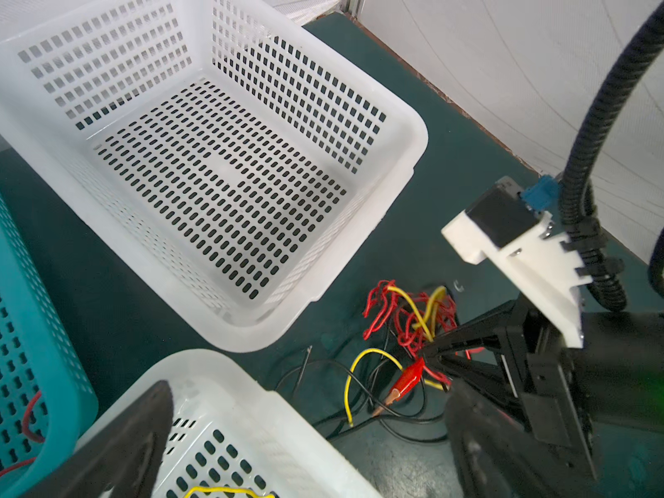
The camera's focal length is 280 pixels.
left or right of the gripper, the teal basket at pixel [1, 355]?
left

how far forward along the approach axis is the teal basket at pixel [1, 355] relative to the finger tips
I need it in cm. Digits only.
10.9

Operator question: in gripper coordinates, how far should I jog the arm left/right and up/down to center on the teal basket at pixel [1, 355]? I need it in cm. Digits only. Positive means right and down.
-25.5, 9.9

